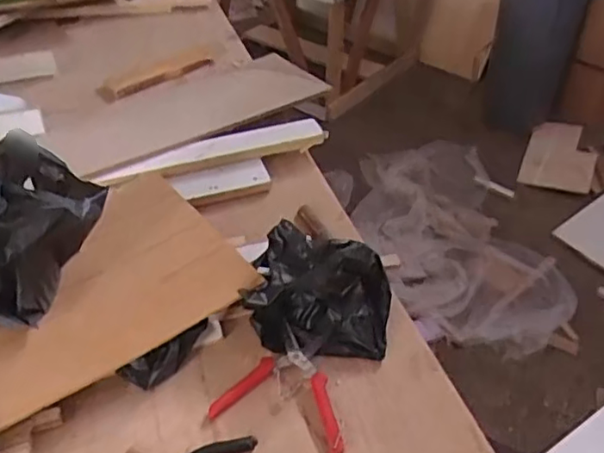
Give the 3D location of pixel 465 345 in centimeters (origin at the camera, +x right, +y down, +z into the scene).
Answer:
(43.9, 32.1, 168.7)

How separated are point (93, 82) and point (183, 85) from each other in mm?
175

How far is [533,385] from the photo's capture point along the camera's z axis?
161.8 centimetres

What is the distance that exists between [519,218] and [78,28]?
1.388 metres

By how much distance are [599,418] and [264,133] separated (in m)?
0.648

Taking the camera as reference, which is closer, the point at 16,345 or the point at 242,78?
the point at 16,345

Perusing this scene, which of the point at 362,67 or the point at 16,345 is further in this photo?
the point at 362,67

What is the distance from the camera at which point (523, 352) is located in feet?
5.572

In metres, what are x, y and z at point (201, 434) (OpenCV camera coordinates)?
(-0.114, 0.235, 0.697)

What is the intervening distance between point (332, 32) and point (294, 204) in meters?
1.785

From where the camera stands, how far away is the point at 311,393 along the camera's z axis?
72.5cm

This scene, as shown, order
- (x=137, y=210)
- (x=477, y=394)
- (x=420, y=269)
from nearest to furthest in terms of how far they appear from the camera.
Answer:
(x=137, y=210) < (x=477, y=394) < (x=420, y=269)

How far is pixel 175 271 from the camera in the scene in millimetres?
816

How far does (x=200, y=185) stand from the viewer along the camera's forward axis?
99.5cm

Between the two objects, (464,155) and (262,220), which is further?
(464,155)

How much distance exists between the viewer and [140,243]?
33.90 inches

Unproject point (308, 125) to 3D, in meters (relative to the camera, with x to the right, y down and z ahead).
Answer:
(0.010, -0.173, 1.058)

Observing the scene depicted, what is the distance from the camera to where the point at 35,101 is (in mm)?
1183

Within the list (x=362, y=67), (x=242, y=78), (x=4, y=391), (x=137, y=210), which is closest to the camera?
(x=4, y=391)

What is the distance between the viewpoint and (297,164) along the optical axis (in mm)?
1047

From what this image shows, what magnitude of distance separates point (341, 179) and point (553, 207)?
0.681m

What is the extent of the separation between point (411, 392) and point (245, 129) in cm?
53.0

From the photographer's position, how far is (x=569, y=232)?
1959mm
